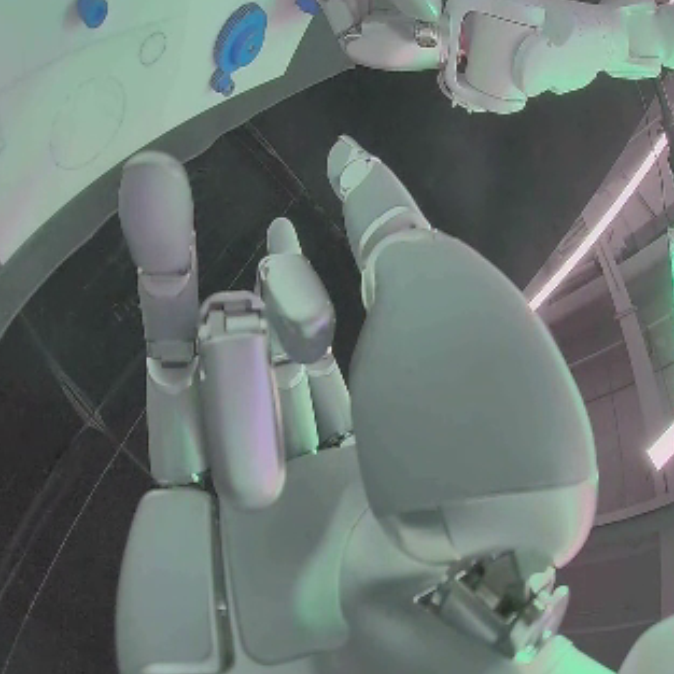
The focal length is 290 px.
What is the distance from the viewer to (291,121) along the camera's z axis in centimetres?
81.2

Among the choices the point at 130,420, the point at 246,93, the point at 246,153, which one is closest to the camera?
the point at 246,93

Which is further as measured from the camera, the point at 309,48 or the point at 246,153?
the point at 246,153

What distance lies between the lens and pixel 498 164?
0.889 meters

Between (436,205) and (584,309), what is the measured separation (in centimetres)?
259.6

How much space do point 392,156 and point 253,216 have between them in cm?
48.9

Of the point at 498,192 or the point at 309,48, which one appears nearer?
the point at 309,48

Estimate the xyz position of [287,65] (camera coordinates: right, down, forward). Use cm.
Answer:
(-8.4, -32.1, 35.4)

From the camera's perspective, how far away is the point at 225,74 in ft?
0.742

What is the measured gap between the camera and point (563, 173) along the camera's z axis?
881 millimetres

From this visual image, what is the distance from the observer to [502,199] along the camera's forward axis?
0.960 metres

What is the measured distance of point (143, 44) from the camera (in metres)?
0.131

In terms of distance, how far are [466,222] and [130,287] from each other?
1.128 m

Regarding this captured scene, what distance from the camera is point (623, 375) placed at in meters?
1.896

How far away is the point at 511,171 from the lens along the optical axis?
2.948ft

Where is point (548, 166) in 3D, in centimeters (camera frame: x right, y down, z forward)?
(84.6, -52.1, 87.5)

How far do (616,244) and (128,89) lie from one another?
12.843 feet

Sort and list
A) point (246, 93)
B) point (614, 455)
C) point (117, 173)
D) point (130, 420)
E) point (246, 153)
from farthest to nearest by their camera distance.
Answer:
point (614, 455) → point (246, 153) → point (130, 420) → point (246, 93) → point (117, 173)

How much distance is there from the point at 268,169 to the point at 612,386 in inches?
124.92

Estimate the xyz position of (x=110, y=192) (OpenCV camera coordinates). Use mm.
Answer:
(-218, -97, 215)

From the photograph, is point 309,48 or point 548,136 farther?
point 548,136

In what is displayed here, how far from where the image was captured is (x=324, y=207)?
3.153 ft

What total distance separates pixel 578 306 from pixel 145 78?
352.6 cm
